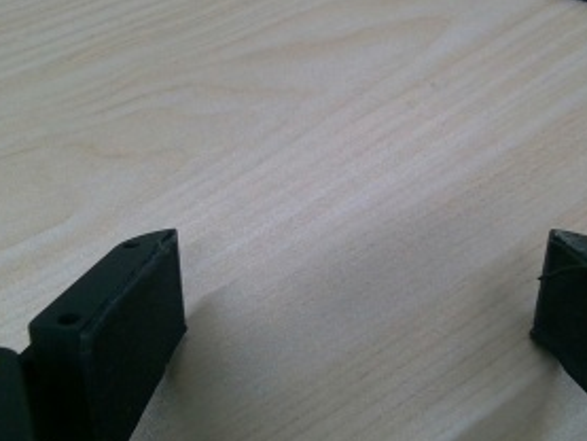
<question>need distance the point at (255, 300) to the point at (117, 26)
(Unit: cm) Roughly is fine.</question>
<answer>11 centimetres</answer>
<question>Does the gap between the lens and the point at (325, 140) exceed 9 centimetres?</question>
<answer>yes</answer>
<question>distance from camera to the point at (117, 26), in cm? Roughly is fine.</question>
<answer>16 centimetres</answer>
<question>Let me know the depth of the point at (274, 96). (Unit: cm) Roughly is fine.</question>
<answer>14 centimetres</answer>
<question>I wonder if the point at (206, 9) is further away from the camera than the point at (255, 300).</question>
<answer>yes</answer>
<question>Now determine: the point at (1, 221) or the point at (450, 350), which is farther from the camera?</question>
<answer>the point at (1, 221)</answer>
